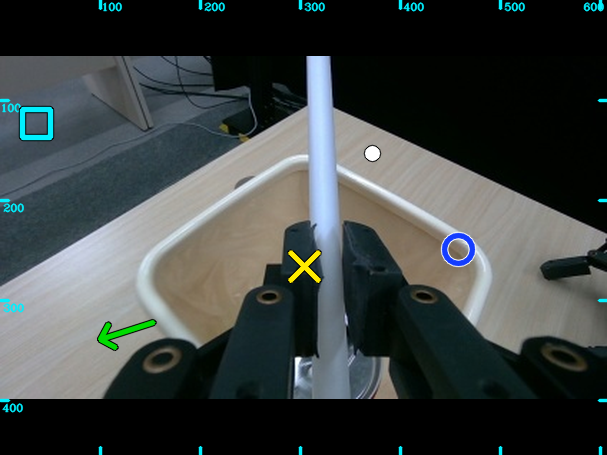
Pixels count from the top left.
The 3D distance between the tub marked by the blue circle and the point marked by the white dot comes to 310 mm.
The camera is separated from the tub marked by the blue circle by 194 mm.
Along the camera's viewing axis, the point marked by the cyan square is 1534 mm out.
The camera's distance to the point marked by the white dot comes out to 477 mm.
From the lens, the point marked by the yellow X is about 80 mm away.
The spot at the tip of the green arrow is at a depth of 284 mm.
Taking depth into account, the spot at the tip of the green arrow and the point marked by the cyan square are 1801 mm apart.
